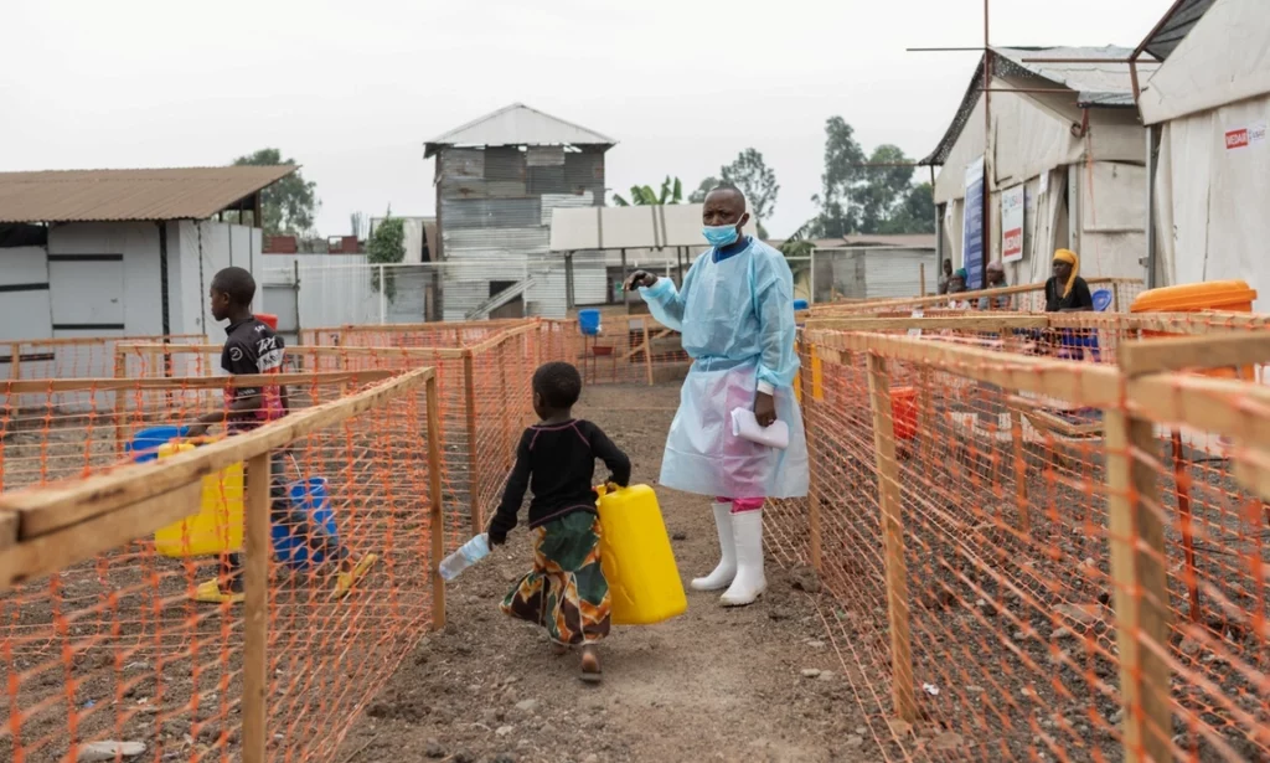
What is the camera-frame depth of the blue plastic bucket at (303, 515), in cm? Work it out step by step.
Edges: (304, 478), (304, 570)
Actual size across the line of sight ≈ 39.6 cm
Apparent size = 570 − 478 = 92 px
Focal length ≈ 1140 px
Distance from the camera = focal length × actual size / apparent size = 1140 × 39.6 / 92 = 490.7 cm
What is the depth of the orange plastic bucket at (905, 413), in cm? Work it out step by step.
Edges: (902, 386), (906, 440)
Actual size across the line of sight ≈ 34.5 cm
Apparent size = √((906 − 902)² + (440 − 386)²) = 54 px
Distance from the camera = focal length × actual size / apparent size = 1140 × 34.5 / 54 = 728.3 cm
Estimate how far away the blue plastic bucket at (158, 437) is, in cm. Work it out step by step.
Edges: (128, 453), (187, 427)
Actual size across the line of sight ≈ 31.0 cm
Apparent size = √((187 − 128)² + (453 − 427)²) = 64 px
Distance from the camera = focal length × actual size / apparent size = 1140 × 31.0 / 64 = 552.2 cm
